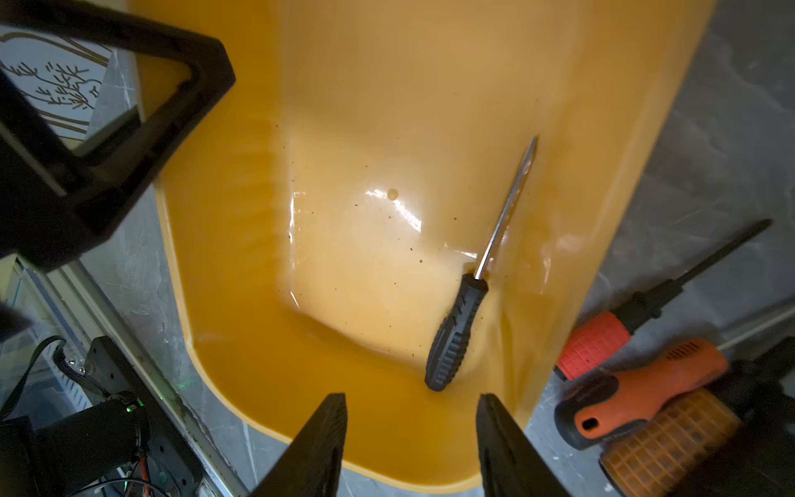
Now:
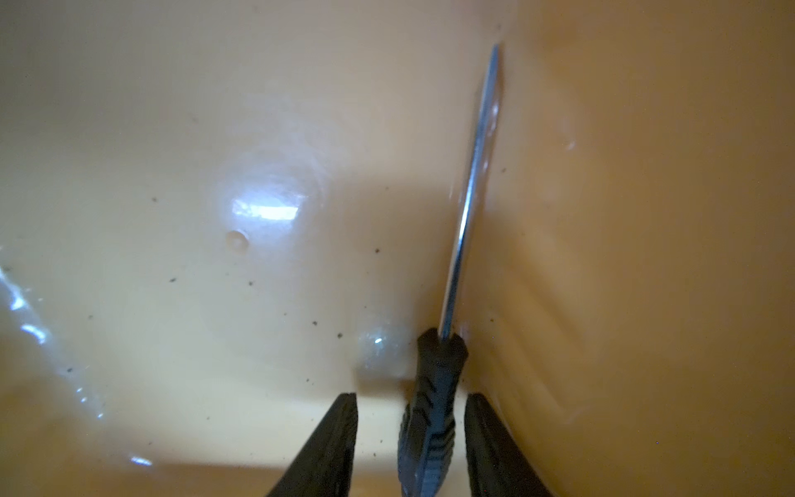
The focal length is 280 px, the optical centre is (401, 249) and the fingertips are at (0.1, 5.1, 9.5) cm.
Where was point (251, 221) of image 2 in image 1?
[402, 187]
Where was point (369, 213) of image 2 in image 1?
[454, 199]
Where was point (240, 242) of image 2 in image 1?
[394, 195]
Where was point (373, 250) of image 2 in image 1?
[453, 217]
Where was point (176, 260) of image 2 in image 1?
[361, 196]
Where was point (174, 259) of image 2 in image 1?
[360, 195]
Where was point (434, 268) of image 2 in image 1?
[482, 238]
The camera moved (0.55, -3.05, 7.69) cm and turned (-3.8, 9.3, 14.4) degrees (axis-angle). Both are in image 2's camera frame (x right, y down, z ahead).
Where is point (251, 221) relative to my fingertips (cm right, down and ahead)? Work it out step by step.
Match in image 1: (402, 187)
Lens distortion: small
With the camera's turn undone = (402, 187) rotated by (3.8, -9.3, -14.4) degrees = (338, 174)
Parallax in x = 338 − 251 = 87 px
Pixels from centre = 338 − 401 = -63 px
Depth = (focal length × move right − pixels from centre × move ahead) ÷ parallax = (280 × 0.55 − (-63) × 7.69) ÷ 87 = (154 − (-484.47)) ÷ 87 = 638.47 ÷ 87 = 7.3 cm
Right of the camera = (x − centre x) × depth ÷ focal length = (251 − 401) × 7.3 ÷ 280 = -3.9 cm
Down from the camera = (y − centre y) × depth ÷ focal length = (221 − 249) × 7.3 ÷ 280 = -0.7 cm
Offset = (right, down, depth) − fingertips = (-3.9, -0.7, 7.3) − (0.1, 5.1, 9.5) = (-4.0, -5.8, -2.2) cm
Would closing now pinch that exact spot? no
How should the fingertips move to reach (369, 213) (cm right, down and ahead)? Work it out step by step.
Match in image 1: (454, 199)
Lens distortion: small
With the camera's turn undone = (454, 199) rotated by (3.8, -9.3, -14.4) degrees = (392, 175)
Parallax in y = 175 − 213 = -38 px
Pixels from centre = 175 − 249 = -74 px
Depth = (focal length × move down − pixels from centre × move ahead) ÷ parallax = (280 × (-3.05) − (-74) × 7.69) ÷ (-38) = (-854 − (-569.06)) ÷ (-38) = -284.94 ÷ (-38) = 7.5 cm
Right of the camera = (x − centre x) × depth ÷ focal length = (369 − 401) × 7.5 ÷ 280 = -0.9 cm
Down from the camera = (y − centre y) × depth ÷ focal length = (213 − 249) × 7.5 ÷ 280 = -1.0 cm
Offset = (right, down, depth) − fingertips = (-0.9, -1.0, 7.5) − (0.1, 5.1, 9.5) = (-1.0, -6.1, -2.0) cm
Would closing now pinch that exact spot? no
